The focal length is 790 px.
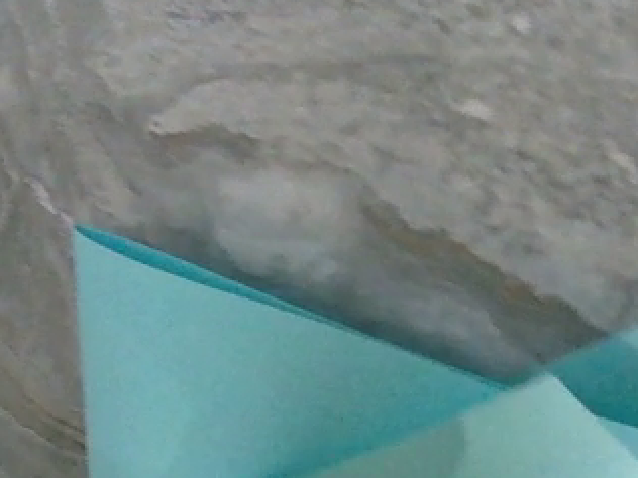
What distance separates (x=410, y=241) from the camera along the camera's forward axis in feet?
0.296

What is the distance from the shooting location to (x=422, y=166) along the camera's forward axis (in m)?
0.088

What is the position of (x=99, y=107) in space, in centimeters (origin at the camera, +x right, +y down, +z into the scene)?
(-3.5, -2.1, 12.2)

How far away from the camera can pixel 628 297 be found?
0.077 meters

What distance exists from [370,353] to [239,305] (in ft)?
0.060

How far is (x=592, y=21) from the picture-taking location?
0.074 metres

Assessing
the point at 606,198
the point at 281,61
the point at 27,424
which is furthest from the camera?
the point at 27,424

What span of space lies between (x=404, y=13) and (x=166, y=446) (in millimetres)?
65

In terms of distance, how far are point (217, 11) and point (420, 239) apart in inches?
1.61

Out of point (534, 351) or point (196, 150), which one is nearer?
point (534, 351)

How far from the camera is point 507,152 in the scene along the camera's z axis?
81 millimetres

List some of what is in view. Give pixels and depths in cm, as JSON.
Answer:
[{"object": "paper", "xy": [227, 394], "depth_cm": 9.9}]

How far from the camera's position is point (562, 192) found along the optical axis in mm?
79

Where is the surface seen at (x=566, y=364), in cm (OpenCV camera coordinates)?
(2.4, 1.2, 8.1)

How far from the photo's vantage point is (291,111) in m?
0.098

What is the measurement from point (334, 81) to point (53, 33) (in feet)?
0.194

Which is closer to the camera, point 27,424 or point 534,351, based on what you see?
point 534,351

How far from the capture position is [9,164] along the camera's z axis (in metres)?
0.143
